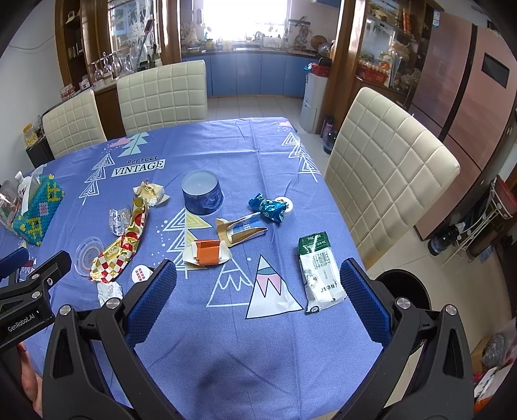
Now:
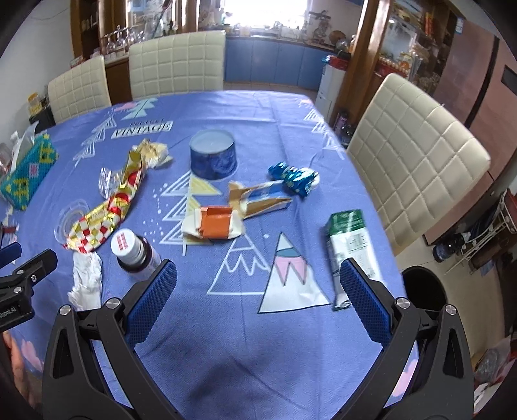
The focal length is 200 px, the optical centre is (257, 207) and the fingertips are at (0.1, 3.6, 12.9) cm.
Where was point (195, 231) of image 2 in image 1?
[194, 259]
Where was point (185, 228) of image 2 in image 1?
[185, 258]
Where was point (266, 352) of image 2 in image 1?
[253, 348]
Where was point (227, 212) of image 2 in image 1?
[216, 244]
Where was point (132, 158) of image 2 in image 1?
[136, 204]
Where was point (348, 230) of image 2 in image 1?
[314, 250]
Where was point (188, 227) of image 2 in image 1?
[188, 257]
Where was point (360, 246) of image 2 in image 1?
[324, 263]
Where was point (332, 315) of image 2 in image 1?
[305, 318]
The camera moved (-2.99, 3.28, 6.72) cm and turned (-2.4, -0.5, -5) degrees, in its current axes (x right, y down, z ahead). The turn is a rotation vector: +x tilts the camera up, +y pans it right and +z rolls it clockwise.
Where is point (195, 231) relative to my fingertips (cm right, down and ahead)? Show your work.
In image 1: (194, 259)
Lens distortion: too large to triangulate
Depth ≈ 24.3 cm
Right of the camera ≈ -7.8 cm
Down from the camera ≈ 3.0 cm
Offset = (right, down, depth) - fingertips = (-7.8, 3.0, 24.3) - (0.1, 3.6, 12.9) = (-7.9, -0.6, 11.4) cm
If I closed now, would that point be between the fingertips? no
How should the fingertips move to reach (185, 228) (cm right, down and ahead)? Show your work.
In image 1: (185, 258)
Lens distortion: too large to triangulate
Depth ≈ 24.3 cm
Right of the camera ≈ -9.3 cm
Down from the camera ≈ 2.7 cm
Offset = (right, down, depth) - fingertips = (-9.3, 2.7, 24.3) - (0.1, 3.6, 12.9) = (-9.4, -0.9, 11.4) cm
If I closed now, would that point be between the fingertips? no
